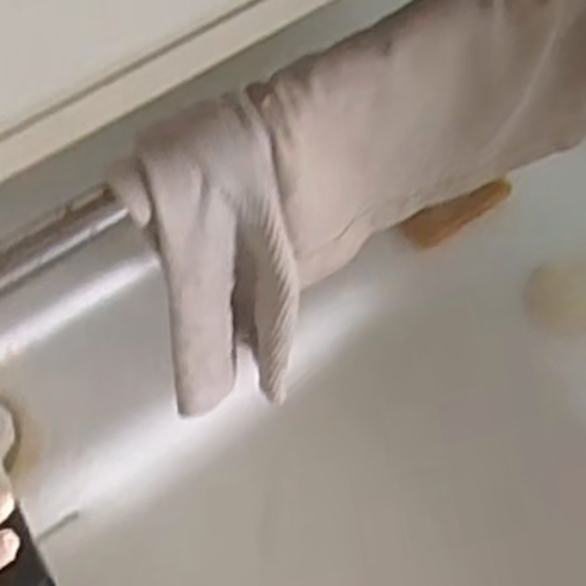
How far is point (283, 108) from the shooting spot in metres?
0.354

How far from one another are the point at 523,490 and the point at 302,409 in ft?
0.526

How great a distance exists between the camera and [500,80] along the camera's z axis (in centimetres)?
41.7

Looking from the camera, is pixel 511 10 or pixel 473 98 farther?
pixel 473 98

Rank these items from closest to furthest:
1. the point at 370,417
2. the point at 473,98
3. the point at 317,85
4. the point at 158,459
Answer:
the point at 317,85 < the point at 473,98 < the point at 158,459 < the point at 370,417

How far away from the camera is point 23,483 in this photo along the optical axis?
559 mm

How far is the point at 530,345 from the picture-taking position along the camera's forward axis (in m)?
0.608

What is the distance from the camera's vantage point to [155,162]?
0.341 meters

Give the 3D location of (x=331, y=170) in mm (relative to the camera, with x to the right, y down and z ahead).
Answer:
(16, -52, 396)

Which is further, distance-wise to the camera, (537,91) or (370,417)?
(370,417)

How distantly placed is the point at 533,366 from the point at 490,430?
5.6 cm

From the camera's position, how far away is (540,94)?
1.502 feet

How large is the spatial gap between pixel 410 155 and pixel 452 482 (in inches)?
11.55

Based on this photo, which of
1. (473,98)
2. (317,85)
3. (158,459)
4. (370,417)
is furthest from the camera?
(370,417)

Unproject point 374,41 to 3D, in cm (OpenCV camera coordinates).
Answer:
(3.2, -10.0, 36.6)

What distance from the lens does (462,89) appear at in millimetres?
410

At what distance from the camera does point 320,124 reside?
368mm

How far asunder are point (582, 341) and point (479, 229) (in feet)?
0.317

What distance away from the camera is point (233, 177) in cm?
35.1

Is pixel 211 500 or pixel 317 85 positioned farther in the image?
pixel 211 500

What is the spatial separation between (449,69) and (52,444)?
324 mm

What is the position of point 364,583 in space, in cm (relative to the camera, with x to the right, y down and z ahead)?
(5.1, 20.4, 67.1)

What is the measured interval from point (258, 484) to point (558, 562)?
210mm
